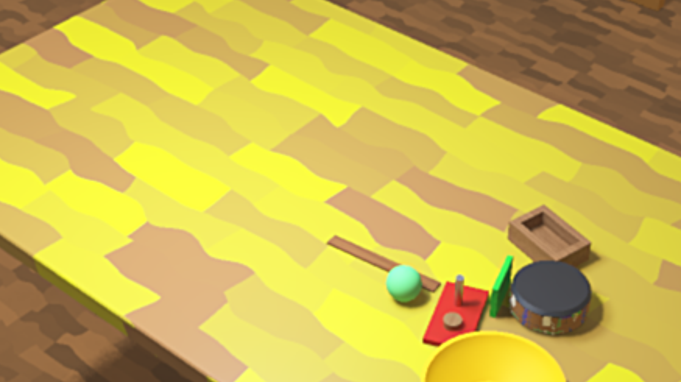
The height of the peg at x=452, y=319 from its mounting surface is 0.9 cm.
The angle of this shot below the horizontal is 40°.
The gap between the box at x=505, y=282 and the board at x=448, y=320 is 0.8 cm.
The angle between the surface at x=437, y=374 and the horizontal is 46°.
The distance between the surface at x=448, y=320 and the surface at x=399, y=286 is 6.4 cm.
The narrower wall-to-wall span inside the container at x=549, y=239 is 3.5 cm.
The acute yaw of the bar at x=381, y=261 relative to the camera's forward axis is 54°.
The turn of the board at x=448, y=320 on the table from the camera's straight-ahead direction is 21°.
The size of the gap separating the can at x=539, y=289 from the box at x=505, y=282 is 0.6 cm.
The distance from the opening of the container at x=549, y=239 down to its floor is 1.8 cm.
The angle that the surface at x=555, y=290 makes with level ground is 0°.
